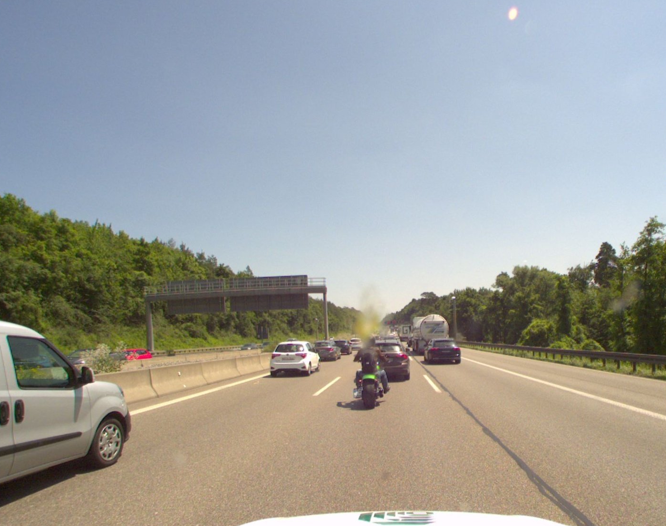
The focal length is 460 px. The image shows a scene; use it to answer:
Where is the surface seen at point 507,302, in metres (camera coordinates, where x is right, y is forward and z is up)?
(29.06, 73.20, -6.50)

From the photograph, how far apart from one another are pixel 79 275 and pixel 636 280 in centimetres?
5739

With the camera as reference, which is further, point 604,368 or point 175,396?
point 604,368

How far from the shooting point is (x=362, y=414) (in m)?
9.07

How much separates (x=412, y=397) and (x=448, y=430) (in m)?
4.42

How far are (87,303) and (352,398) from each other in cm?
5555

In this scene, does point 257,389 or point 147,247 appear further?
point 147,247

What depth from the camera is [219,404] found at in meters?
11.5

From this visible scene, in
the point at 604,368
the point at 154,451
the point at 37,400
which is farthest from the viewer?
the point at 604,368

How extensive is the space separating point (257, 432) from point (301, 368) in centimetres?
1137

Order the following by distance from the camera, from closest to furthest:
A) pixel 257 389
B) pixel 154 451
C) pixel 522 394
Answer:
pixel 154 451, pixel 522 394, pixel 257 389

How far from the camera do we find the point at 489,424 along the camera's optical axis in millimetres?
7595

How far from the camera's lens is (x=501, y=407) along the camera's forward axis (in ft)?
30.5

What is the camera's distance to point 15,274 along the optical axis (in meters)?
47.4

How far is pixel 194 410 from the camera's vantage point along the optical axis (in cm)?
1043

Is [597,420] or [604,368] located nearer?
[597,420]

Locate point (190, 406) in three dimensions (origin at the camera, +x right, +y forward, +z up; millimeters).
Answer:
(-3395, 11286, -3464)

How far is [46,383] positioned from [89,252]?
222 ft

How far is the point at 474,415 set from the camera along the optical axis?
27.4ft

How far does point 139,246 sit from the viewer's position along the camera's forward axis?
7649cm

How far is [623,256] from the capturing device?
37562mm

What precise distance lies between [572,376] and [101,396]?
603 inches

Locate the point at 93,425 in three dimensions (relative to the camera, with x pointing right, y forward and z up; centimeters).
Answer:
(-281, 563, -194)
